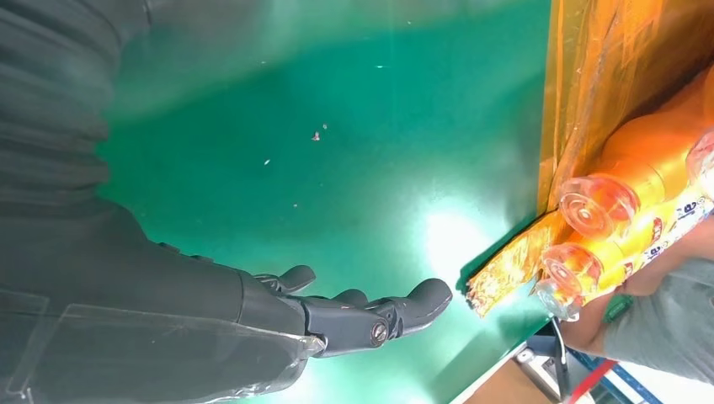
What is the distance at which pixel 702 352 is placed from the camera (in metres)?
0.667

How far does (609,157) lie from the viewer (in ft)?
1.220

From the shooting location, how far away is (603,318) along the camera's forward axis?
32.32 inches

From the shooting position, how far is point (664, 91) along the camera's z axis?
0.383 m

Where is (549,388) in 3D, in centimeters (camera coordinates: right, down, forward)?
(44.0, 42.2, 84.7)

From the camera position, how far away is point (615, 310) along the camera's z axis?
0.804 m

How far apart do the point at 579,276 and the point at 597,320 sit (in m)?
0.532

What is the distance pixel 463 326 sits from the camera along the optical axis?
1.651 feet

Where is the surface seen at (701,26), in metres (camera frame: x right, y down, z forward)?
(0.317, -0.163, 0.342)

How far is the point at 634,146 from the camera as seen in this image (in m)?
0.353

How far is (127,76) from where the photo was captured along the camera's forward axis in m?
0.136

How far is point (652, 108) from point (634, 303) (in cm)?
55.3

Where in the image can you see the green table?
[445, 235]
